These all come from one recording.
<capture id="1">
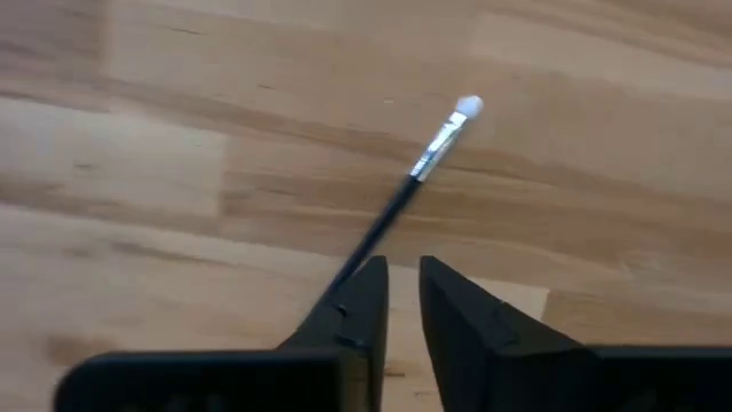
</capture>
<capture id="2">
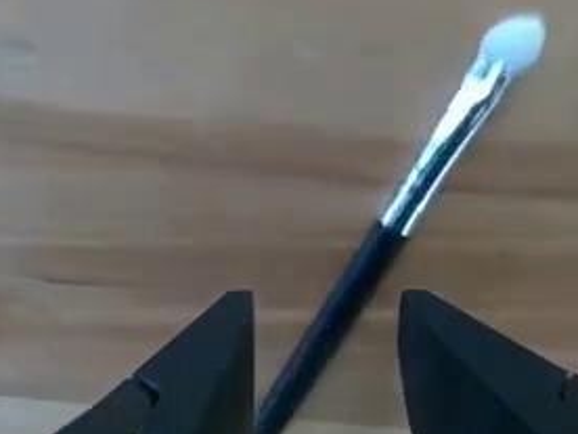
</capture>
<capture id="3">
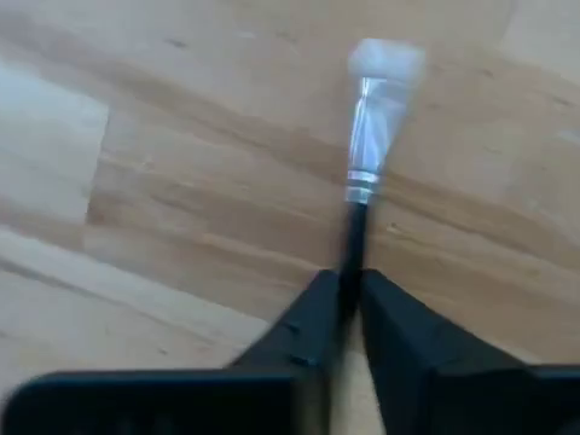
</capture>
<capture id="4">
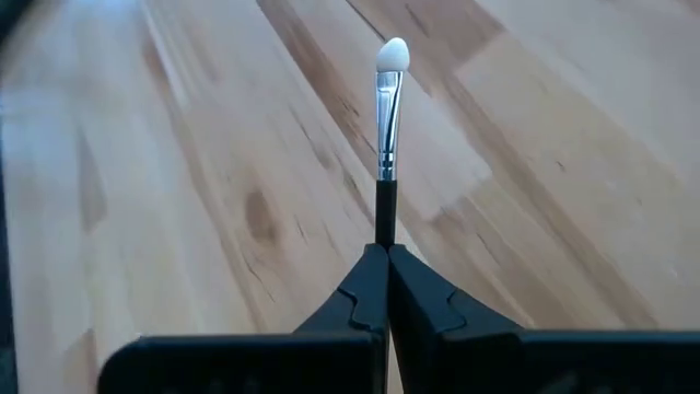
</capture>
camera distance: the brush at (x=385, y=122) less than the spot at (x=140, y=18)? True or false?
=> True
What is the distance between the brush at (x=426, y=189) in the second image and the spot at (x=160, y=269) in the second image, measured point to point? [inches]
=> Approximately 1.9 in
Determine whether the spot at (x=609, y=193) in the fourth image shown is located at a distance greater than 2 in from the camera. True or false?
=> True
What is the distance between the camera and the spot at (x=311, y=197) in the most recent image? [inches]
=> Approximately 7.2 in
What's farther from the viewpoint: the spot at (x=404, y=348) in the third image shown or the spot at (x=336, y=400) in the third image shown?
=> The spot at (x=336, y=400) in the third image shown
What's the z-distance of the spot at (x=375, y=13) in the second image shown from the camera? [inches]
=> Approximately 4.2 in
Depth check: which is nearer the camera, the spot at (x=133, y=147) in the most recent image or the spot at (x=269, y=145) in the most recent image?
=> The spot at (x=269, y=145) in the most recent image
